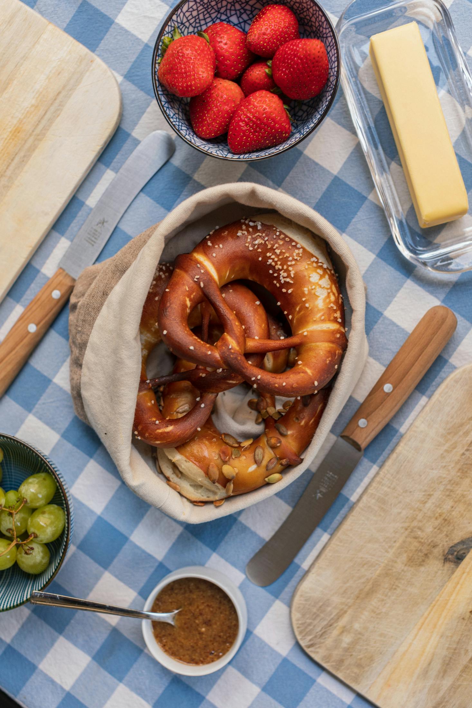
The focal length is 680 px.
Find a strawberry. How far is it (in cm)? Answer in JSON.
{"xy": [186, 64], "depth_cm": 39.2}
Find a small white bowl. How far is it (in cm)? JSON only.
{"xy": [231, 595], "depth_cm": 44.5}
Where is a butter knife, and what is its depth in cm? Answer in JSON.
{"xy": [354, 443], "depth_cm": 46.4}
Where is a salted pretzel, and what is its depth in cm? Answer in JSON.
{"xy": [282, 279], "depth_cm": 42.0}
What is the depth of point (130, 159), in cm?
46.5
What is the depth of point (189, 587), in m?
0.47
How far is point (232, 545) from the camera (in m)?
0.48
